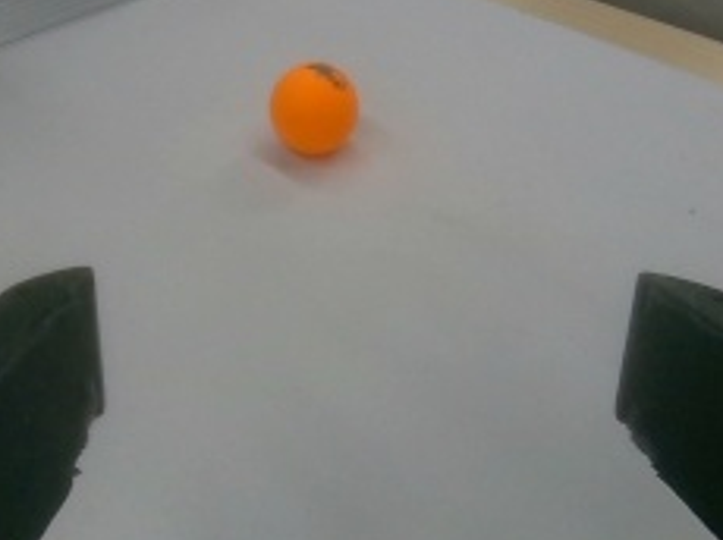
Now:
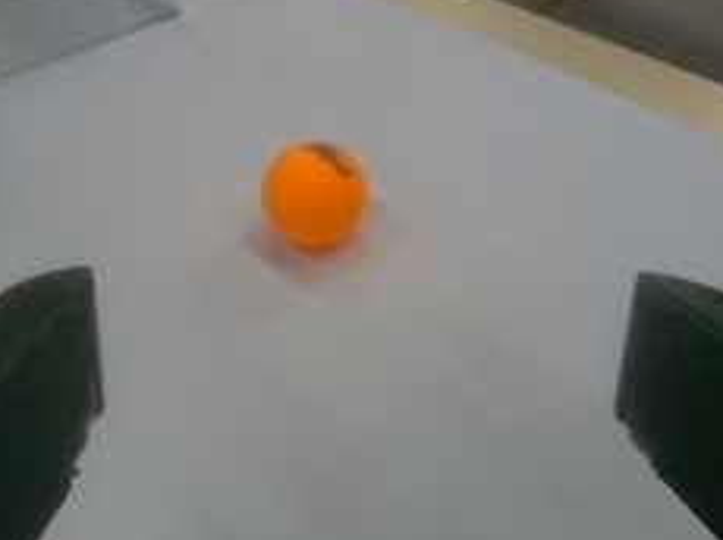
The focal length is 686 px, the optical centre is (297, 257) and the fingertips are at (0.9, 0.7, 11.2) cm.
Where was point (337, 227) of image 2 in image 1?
[334, 136]
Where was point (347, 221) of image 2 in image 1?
[342, 130]
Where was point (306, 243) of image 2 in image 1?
[307, 150]
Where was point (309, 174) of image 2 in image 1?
[309, 88]
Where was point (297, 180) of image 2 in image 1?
[297, 94]
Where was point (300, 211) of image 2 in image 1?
[301, 121]
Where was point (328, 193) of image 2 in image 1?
[324, 104]
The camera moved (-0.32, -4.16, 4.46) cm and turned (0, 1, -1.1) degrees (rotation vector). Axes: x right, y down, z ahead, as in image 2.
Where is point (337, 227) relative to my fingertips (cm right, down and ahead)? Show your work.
Match in image 1: (334, 136)
Lens distortion: small
Corrected for the turn = (334, 136) rotated by (0, -1, 1.1) degrees = (324, 137)
Parallax in y = 137 - 227 = -90 px
Pixels from centre = 137 - 257 = -120 px
Depth = (focal length * move down - pixels from centre * move ahead) / parallax = (686 * (-4.16) - (-120) * 4.46) / (-90) = (-2853.76 - (-535.2)) / (-90) = -2318.56 / (-90) = 25.8 cm
Right of the camera = (x - centre x) * depth / focal length = (337 - 297) * 25.8 / 686 = 1.5 cm
Down from the camera = (y - centre y) * depth / focal length = (227 - 257) * 25.8 / 686 = -1.1 cm
From the fingertips = (right, down, depth) - fingertips = (1.5, -1.1, 25.8) - (0.9, 0.7, 11.2) = (0.6, -1.8, 14.6) cm
Would the fingertips close on that exact spot? no
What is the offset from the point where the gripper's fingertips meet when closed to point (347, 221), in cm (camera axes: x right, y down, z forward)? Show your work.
Match in image 1: (342, 130)
Lens distortion: small
Corrected for the turn = (342, 130) rotated by (0, -1, 1.1) degrees = (332, 131)
Parallax in y = 131 - 221 = -90 px
Pixels from centre = 131 - 257 = -126 px
Depth = (focal length * move down - pixels from centre * move ahead) / parallax = (686 * (-4.16) - (-126) * 4.46) / (-90) = (-2853.76 - (-561.96)) / (-90) = -2291.8 / (-90) = 25.5 cm
Right of the camera = (x - centre x) * depth / focal length = (347 - 297) * 25.5 / 686 = 1.9 cm
Down from the camera = (y - centre y) * depth / focal length = (221 - 257) * 25.5 / 686 = -1.3 cm
From the fingertips = (right, down, depth) - fingertips = (1.9, -1.3, 25.5) - (0.9, 0.7, 11.2) = (1.0, -2.0, 14.3) cm
Would the fingertips close on that exact spot? no
